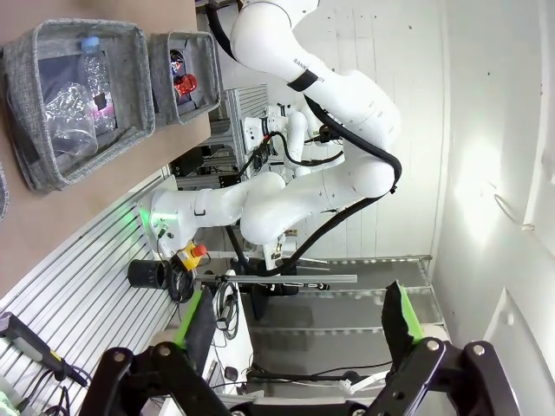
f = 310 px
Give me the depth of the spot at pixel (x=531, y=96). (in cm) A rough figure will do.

Maybe 151 cm.

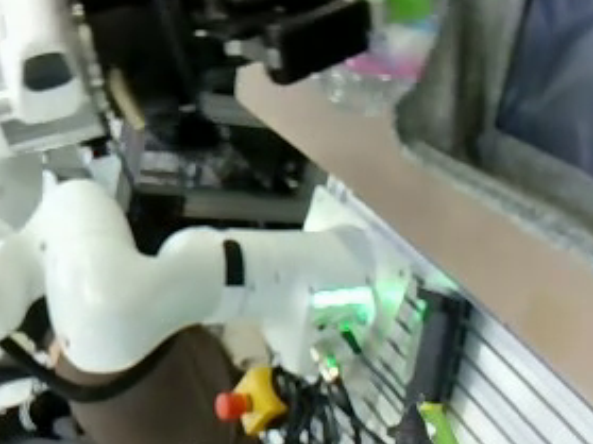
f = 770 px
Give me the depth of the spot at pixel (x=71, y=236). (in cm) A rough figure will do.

Maybe 79 cm.

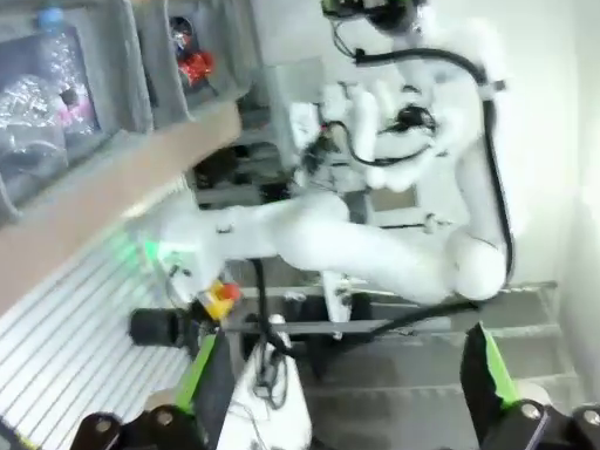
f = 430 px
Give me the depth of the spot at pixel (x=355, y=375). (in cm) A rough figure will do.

Maybe 322 cm.

